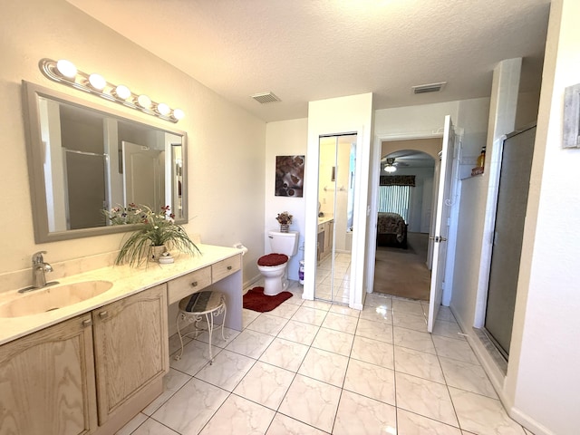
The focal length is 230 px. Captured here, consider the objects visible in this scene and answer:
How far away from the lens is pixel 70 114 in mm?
1381

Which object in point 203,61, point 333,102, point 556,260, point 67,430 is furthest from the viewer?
point 333,102

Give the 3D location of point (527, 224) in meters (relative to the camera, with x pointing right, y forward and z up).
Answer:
(1.38, 1.34, -0.04)

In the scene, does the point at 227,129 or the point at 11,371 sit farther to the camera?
the point at 227,129

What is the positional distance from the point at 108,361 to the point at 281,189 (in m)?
2.60

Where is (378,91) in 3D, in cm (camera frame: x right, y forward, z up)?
(90, 235, 129)

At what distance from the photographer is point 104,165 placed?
157 cm

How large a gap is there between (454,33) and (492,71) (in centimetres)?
80

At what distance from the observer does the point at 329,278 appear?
2.90m

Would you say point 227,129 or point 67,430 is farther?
point 227,129

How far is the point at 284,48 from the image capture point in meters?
1.71

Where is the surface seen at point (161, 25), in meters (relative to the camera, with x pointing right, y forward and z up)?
(-0.84, 1.50, 1.25)

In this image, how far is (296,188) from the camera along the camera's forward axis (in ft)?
10.7

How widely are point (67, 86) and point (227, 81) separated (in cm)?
123

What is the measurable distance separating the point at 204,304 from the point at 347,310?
5.31ft

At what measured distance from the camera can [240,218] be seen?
297 centimetres

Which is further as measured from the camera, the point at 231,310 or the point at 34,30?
the point at 231,310

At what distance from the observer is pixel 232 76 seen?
2119mm

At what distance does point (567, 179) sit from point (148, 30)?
8.58ft

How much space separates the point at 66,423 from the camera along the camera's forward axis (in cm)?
101

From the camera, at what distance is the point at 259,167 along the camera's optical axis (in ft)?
10.8

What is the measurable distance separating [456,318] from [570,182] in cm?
190

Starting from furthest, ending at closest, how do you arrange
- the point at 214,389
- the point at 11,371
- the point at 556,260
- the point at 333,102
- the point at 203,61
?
the point at 333,102 > the point at 203,61 > the point at 214,389 > the point at 556,260 > the point at 11,371
